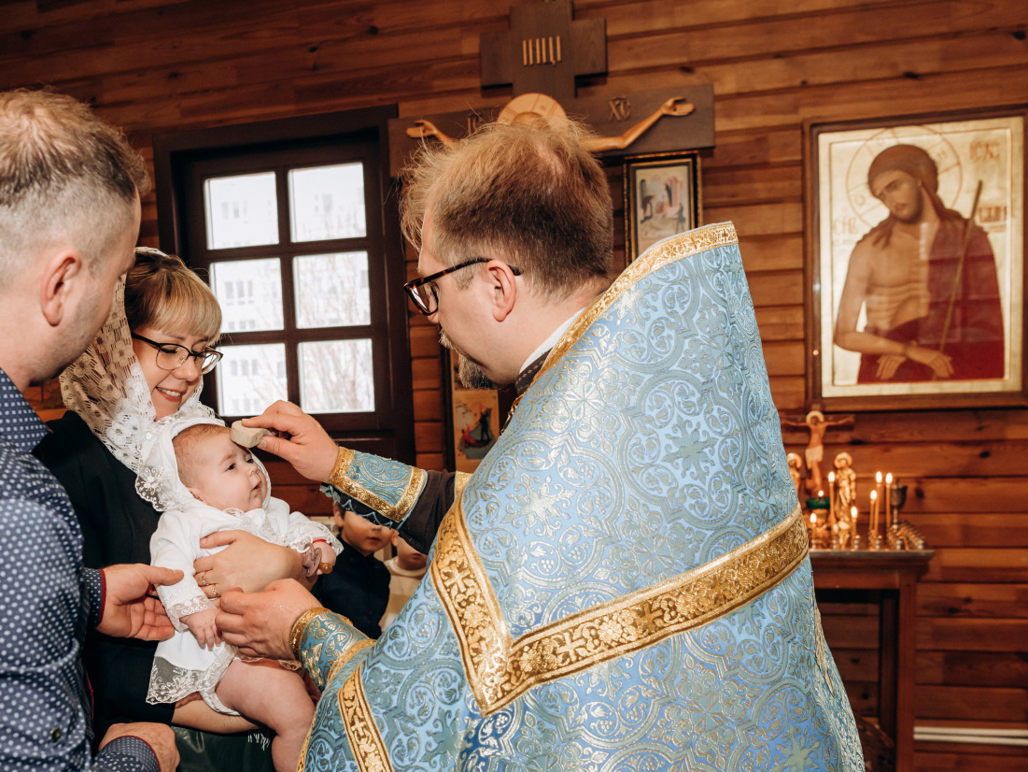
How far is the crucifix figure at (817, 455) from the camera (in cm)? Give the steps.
Edges: (814, 406), (814, 493)
Physical span ~ 34.0 cm
Apparent span = 493 - 406 = 87 px
Focal length ~ 930 px
Distance from the camera = focal length * physical span / apparent span = 930 * 34.0 / 87 = 363.4 cm
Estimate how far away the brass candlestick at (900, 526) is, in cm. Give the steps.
Edges: (905, 485), (905, 550)
Physical span ~ 24.3 cm
Apparent span = 550 - 485 = 65 px
Distance from the camera = focal length * physical span / apparent span = 930 * 24.3 / 65 = 347.7 cm
